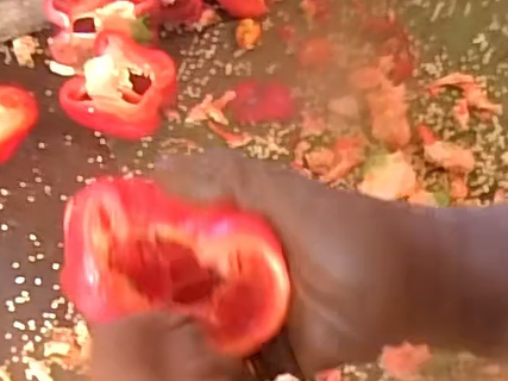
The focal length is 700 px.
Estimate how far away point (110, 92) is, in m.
0.520
